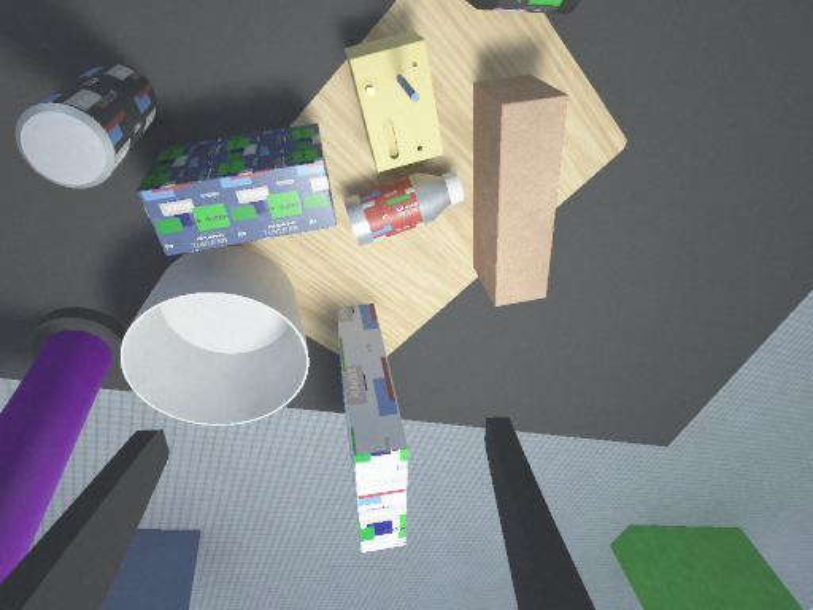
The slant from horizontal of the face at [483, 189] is 90 deg.
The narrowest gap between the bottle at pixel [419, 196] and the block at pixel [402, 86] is 23 millimetres.
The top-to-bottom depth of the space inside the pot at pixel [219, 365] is 98 millimetres.
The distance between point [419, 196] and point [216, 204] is 179 millimetres.
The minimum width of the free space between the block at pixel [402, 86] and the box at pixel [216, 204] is 40 millimetres.
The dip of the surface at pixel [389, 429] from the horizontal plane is 90 deg.
